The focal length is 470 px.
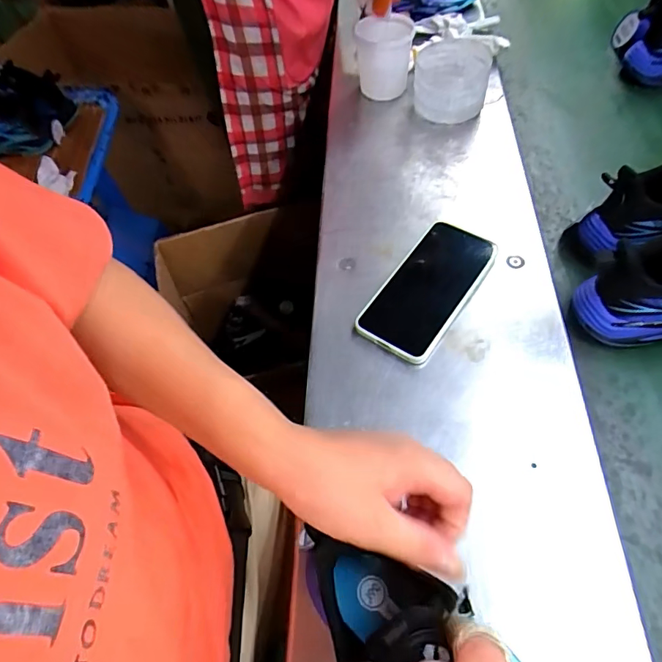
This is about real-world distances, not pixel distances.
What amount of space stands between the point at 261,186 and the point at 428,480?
0.765 metres

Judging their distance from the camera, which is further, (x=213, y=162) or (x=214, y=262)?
(x=213, y=162)

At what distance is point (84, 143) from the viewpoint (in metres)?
0.908

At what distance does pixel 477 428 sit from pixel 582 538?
0.348ft

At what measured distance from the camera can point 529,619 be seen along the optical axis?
319 mm

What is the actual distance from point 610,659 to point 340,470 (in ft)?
0.771

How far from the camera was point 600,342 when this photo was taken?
444 mm

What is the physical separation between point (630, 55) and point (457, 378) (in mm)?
559

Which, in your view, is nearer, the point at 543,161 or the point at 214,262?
the point at 543,161

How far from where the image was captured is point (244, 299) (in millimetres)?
973

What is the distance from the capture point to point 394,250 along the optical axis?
50.2 centimetres

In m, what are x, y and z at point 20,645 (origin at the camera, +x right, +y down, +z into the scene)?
(-0.095, 0.096, 0.142)

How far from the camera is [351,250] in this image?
1.674 feet

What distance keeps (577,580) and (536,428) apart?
0.111 metres

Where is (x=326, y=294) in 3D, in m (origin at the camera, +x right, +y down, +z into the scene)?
(-0.005, -0.038, 0.479)

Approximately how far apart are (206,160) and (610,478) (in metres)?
1.159

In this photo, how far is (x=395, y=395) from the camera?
0.418 meters

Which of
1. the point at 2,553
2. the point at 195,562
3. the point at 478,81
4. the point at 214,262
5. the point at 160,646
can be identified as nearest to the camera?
the point at 2,553

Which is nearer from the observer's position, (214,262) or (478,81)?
(478,81)

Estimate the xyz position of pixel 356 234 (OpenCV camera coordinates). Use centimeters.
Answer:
(2.8, -10.8, 52.3)

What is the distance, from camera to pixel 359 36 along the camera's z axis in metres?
0.612

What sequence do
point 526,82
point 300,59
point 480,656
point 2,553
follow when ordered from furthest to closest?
point 300,59 → point 526,82 → point 480,656 → point 2,553

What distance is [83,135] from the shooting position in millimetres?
905
